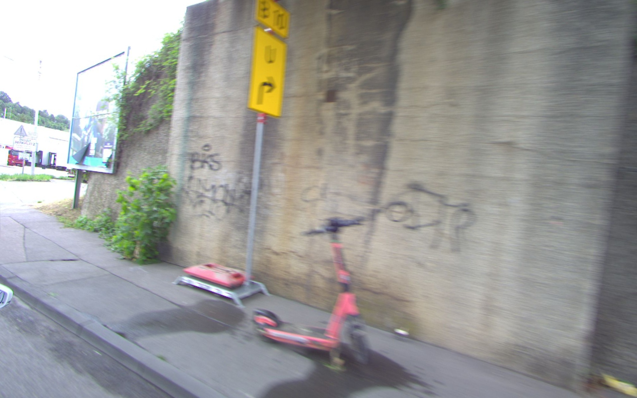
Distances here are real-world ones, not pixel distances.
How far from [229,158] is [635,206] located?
15.6 ft

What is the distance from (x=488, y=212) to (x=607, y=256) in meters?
1.26

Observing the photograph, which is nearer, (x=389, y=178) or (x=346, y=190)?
(x=389, y=178)

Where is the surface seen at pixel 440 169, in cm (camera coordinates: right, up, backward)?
(126, 38, -342)

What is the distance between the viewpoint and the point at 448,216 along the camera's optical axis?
132 inches

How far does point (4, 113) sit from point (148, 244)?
2071 inches

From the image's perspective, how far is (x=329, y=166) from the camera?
402cm

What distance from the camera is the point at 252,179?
15.0 ft

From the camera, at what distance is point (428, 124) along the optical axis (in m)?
3.48

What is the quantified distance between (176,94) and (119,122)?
2.63 metres

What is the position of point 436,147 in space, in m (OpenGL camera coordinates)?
(1.22, 0.60, -3.41)

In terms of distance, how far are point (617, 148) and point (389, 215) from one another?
2196 mm

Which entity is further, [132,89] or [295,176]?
[132,89]

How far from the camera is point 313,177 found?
4127mm

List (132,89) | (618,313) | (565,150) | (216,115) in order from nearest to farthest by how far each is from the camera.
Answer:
1. (565,150)
2. (618,313)
3. (216,115)
4. (132,89)

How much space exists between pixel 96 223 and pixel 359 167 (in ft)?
21.8

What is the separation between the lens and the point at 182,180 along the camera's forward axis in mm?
5308

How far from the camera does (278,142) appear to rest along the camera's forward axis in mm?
4376

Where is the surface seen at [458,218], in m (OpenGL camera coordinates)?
(1.39, -0.10, -3.31)

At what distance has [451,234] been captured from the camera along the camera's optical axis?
3.32 metres

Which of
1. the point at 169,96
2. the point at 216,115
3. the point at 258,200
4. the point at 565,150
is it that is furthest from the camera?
the point at 169,96

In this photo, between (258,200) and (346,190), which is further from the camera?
(258,200)

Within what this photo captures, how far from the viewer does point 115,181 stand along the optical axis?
7.45 m
